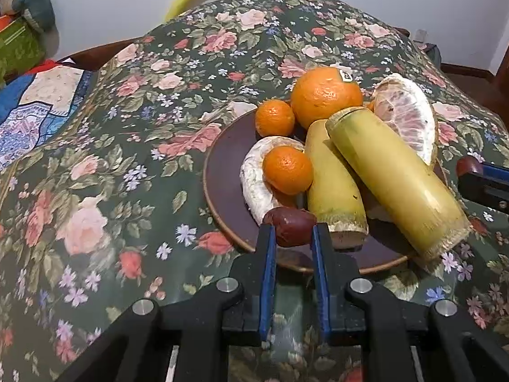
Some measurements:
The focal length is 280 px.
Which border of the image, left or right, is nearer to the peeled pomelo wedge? right
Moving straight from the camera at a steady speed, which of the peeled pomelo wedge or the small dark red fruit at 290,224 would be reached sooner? the small dark red fruit
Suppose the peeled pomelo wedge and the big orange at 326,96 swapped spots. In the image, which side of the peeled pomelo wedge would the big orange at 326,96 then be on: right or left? right
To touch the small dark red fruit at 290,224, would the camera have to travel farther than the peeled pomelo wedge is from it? no
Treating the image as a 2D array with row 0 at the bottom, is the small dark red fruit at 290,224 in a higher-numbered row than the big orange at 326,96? no
